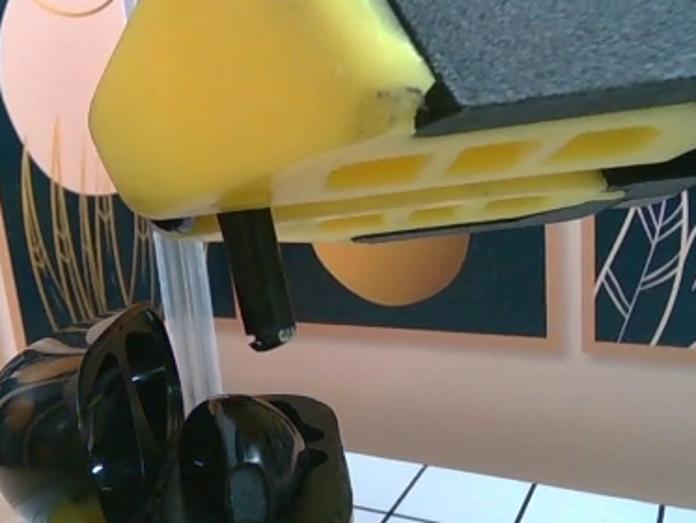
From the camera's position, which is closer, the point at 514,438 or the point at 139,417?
the point at 139,417

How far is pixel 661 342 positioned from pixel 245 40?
677 millimetres

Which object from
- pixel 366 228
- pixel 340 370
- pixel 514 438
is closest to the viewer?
pixel 366 228

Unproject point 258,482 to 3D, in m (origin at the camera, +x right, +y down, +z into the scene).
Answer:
(-0.008, 0.021, 0.067)

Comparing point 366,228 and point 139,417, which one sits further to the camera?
point 366,228

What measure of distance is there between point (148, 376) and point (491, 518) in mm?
584

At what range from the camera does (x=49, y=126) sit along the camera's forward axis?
0.704 m

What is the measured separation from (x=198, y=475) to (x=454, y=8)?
0.049m

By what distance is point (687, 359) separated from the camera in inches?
26.47

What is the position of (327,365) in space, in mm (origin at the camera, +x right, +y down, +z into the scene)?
(-24, 116, 829)

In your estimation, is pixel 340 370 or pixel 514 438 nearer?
pixel 514 438

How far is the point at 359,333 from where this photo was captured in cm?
80.5

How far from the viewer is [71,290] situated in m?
0.730

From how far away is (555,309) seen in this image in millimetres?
712

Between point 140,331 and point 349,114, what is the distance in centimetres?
4.2

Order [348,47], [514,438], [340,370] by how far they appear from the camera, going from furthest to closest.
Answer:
[340,370]
[514,438]
[348,47]

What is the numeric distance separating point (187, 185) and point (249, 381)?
0.825 meters

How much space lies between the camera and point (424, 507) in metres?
0.642

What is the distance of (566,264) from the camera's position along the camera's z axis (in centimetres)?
70.0

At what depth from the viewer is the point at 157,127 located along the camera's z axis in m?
0.077

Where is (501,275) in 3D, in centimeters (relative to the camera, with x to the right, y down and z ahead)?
(14.3, 1.4, 72.7)

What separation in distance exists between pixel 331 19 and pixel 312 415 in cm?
4.7

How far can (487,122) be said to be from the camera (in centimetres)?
6.6
